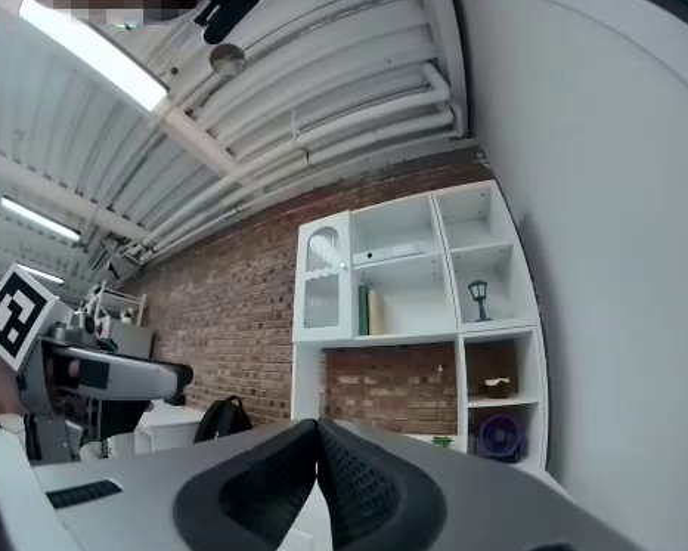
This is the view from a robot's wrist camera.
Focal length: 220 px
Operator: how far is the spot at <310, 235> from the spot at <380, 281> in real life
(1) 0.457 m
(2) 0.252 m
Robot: (1) 0.457 m
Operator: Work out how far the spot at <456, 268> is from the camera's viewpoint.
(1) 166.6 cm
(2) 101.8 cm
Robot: (2) 101.8 cm
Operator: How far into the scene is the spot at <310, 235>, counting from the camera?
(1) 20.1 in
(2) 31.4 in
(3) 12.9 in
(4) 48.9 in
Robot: (4) 48.9 in
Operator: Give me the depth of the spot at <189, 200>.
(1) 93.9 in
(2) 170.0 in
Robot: (1) 93.9 in
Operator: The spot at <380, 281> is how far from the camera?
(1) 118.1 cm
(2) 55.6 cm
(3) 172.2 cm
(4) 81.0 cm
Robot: (1) 118.1 cm
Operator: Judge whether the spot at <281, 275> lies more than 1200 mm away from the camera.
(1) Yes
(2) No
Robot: (1) Yes
